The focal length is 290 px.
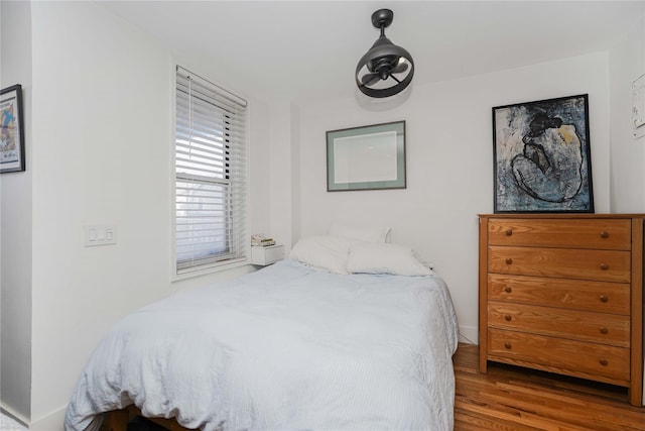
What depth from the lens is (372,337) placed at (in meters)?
1.14

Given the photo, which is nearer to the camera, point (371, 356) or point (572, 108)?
point (371, 356)

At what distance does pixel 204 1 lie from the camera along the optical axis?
5.43 ft

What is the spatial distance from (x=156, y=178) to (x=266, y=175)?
1282mm

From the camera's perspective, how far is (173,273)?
2.12 metres

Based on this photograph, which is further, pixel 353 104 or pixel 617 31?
pixel 353 104

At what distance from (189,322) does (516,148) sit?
265 centimetres

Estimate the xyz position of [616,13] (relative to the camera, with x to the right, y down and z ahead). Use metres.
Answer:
(1.81, -1.24, 1.75)

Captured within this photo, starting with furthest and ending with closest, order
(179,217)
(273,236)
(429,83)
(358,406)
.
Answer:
(273,236) > (429,83) > (179,217) > (358,406)

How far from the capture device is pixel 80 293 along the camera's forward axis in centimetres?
159

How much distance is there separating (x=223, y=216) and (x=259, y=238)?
42 centimetres

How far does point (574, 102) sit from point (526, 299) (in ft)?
5.21

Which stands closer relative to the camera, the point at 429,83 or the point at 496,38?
the point at 496,38

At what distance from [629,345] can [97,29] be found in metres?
3.66

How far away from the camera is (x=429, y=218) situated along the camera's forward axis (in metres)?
2.69

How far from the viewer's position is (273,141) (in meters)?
3.21

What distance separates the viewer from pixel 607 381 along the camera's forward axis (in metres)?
1.73

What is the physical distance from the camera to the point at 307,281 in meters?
2.09

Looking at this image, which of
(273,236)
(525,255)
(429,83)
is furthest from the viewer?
(273,236)

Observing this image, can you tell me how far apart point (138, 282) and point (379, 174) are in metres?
2.21

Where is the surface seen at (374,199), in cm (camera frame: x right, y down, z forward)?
(53, -16, 291)

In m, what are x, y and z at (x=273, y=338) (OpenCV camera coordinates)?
(-0.19, 0.48, 1.12)

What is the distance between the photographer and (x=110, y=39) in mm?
1752
